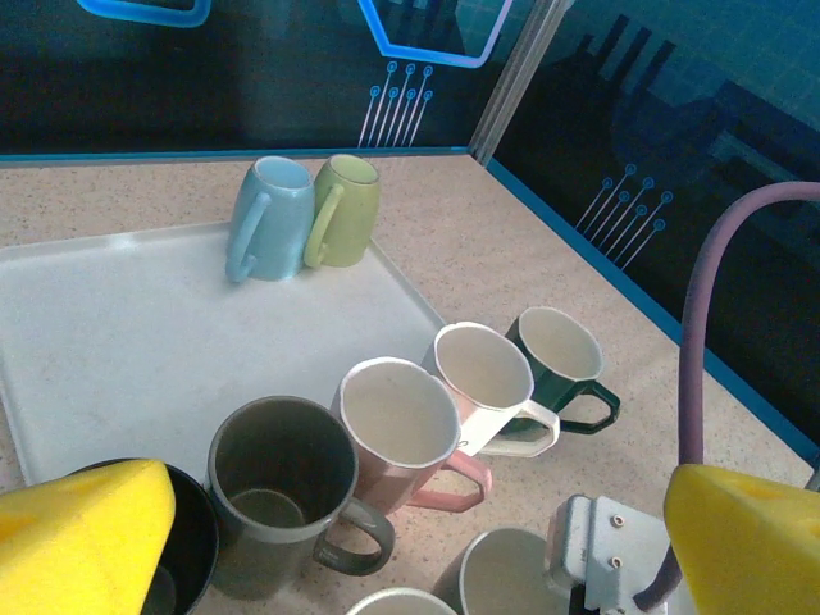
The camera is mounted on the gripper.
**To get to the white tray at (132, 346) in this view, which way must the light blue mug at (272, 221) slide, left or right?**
left

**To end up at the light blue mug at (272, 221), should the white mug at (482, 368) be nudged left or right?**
left

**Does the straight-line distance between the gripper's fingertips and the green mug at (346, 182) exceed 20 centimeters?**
yep

